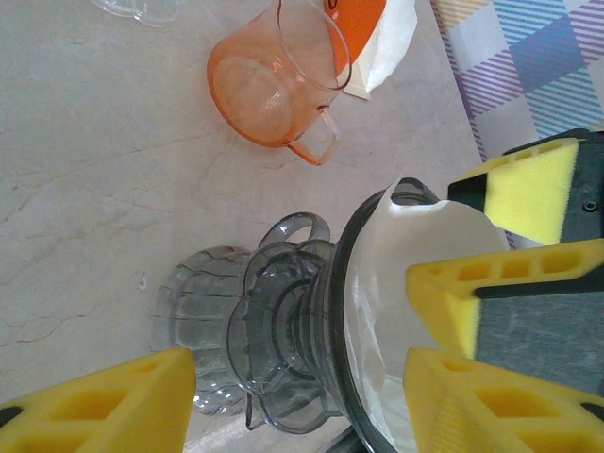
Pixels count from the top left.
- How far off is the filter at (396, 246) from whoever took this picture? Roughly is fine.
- 13 cm
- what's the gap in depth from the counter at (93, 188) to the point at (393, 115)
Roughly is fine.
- 25 cm
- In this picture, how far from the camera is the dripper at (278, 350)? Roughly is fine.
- 17 cm
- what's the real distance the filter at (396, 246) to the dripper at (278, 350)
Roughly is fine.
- 8 cm
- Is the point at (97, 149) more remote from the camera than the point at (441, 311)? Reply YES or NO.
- YES
